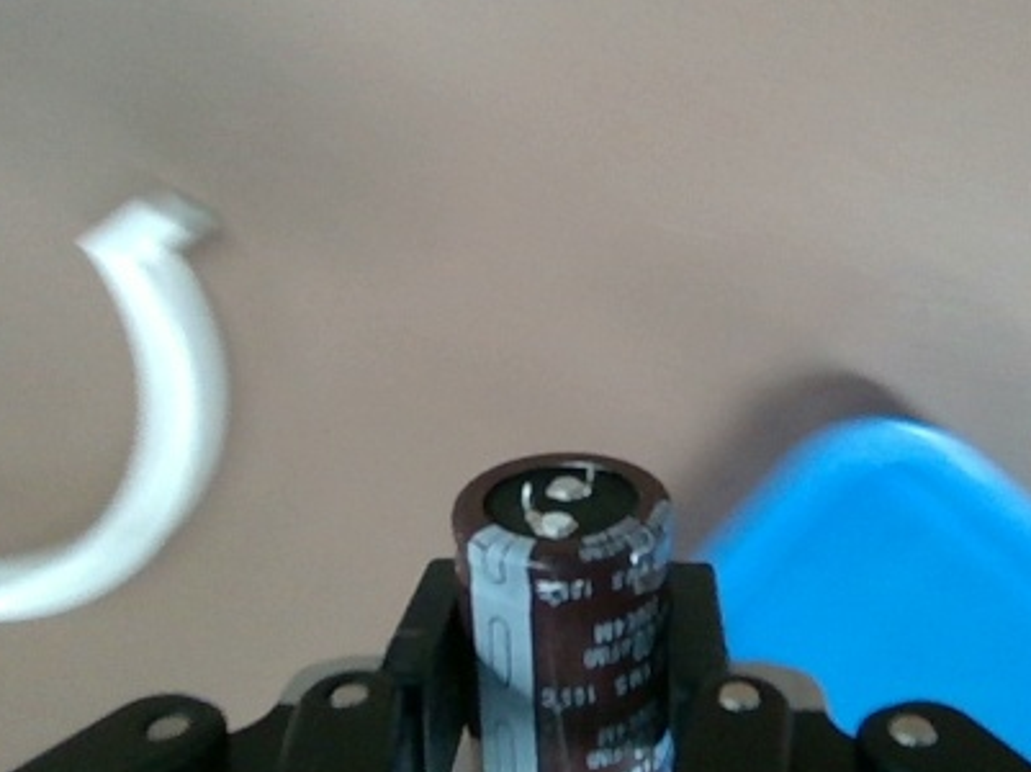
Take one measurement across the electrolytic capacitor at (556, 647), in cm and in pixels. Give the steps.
Actual size ≈ 2.5 cm
Edge pixels: (474, 651), (664, 643)
Size in the image = √((664 - 474)² + (651 - 643)²) = 190 px
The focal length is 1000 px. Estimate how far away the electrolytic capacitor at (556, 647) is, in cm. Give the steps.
Depth = focal length × actual size / size in the image = 1000 × 2.5 / 190 = 13.2 cm
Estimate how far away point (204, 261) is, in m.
0.336
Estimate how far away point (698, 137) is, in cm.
32.8
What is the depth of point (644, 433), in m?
0.349
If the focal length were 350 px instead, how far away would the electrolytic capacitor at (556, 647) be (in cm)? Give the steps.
Depth = focal length × actual size / size in the image = 350 × 2.5 / 190 = 4.6 cm
